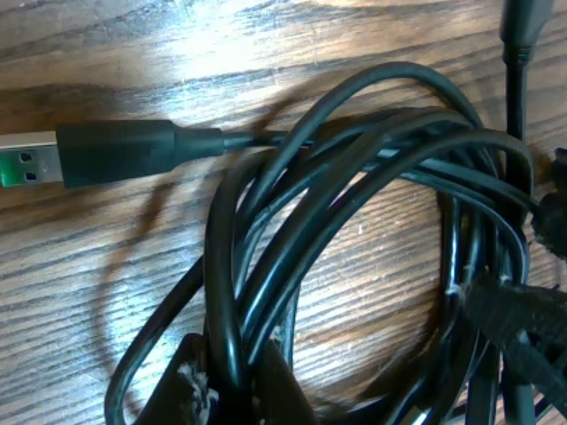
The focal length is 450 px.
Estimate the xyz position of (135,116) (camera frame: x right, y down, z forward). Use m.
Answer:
(-0.035, -0.023, 0.104)

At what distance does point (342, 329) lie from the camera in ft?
0.504

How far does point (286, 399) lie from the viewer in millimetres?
68

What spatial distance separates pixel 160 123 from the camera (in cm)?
10.2

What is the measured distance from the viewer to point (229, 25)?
10.6cm

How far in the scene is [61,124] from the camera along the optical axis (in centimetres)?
9.2

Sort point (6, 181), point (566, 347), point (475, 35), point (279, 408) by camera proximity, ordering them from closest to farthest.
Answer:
point (279, 408)
point (6, 181)
point (566, 347)
point (475, 35)

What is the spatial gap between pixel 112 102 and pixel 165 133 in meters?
0.015

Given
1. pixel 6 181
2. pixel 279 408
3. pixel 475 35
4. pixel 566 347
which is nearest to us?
pixel 279 408

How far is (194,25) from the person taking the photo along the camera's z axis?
102 millimetres

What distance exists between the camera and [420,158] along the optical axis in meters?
0.117

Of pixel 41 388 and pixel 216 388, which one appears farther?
pixel 41 388

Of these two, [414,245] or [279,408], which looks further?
[414,245]

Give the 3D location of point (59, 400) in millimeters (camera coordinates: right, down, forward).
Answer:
(-62, 52, 120)

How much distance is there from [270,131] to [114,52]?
43 mm

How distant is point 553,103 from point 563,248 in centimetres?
4.9

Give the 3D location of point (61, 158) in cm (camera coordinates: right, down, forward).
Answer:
(-4.6, -1.1, 9.0)

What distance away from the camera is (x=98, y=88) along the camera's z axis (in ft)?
0.322

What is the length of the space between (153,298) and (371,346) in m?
0.080

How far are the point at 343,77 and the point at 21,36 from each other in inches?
3.08

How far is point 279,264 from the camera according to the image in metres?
0.089

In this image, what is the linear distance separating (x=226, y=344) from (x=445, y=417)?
4.44 inches

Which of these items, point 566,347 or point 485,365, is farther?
point 485,365
